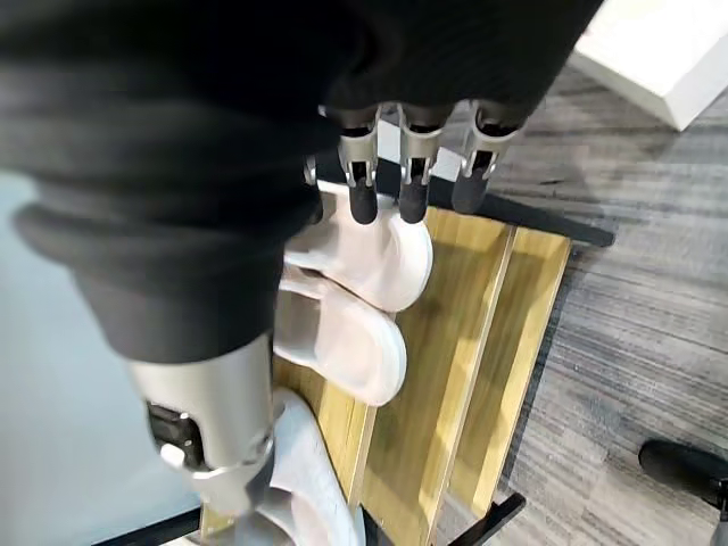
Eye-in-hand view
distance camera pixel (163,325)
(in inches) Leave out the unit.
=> 2.2
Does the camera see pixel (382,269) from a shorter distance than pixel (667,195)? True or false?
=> true
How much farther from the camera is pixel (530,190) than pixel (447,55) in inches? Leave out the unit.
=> 24.9
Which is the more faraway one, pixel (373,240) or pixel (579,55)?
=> pixel (579,55)
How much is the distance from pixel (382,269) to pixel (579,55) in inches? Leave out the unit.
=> 18.9
